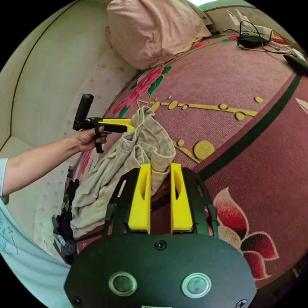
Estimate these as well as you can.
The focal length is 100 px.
The photo places the spot at [216, 161] at a depth of 13.7 centimetres.
From the viewpoint of this photo, the spot at [247, 177] is 9.7 centimetres away.
The spot at [234, 122] sits 13.5 centimetres from the camera.
Of the spot at [222, 183] and the spot at [152, 104], the more distant from the viewpoint is the spot at [152, 104].
